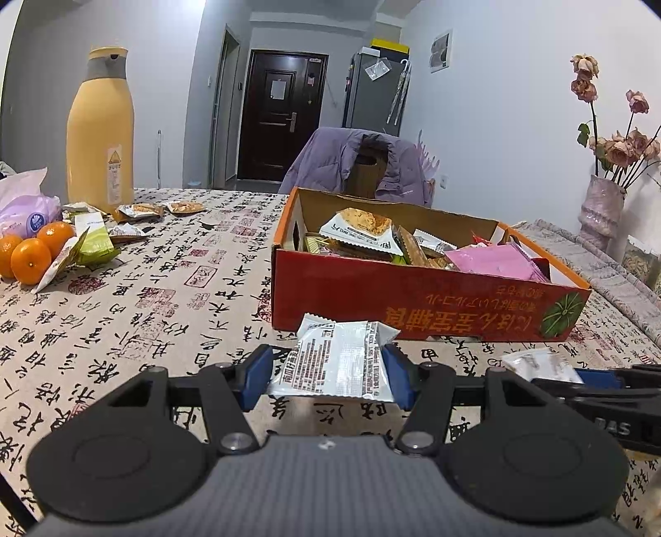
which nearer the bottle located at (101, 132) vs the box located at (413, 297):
The box
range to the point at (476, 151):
1.5 m
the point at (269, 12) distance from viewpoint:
3.2 m
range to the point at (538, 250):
0.3 m
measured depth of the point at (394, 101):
2.7 m
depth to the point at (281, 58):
3.8 m
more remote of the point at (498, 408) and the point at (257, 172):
The point at (257, 172)
